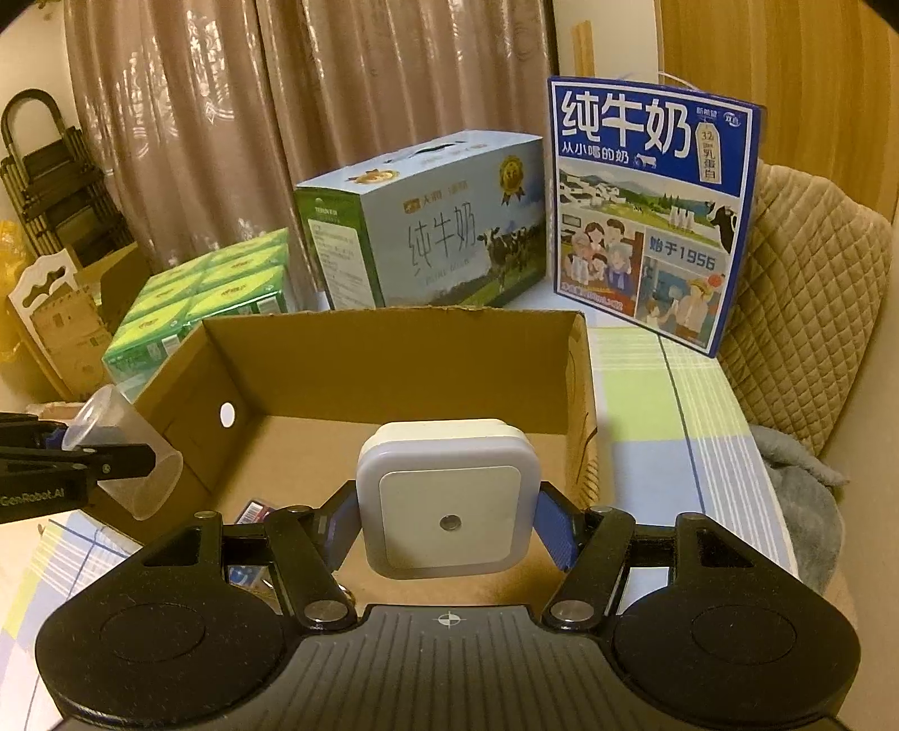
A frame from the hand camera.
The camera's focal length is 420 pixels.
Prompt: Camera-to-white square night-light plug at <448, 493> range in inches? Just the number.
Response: 4.9

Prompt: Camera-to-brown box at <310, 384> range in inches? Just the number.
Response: 14.6

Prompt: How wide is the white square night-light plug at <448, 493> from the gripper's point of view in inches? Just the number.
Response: 2.2

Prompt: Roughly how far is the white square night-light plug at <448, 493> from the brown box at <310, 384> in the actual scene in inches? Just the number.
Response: 10.9

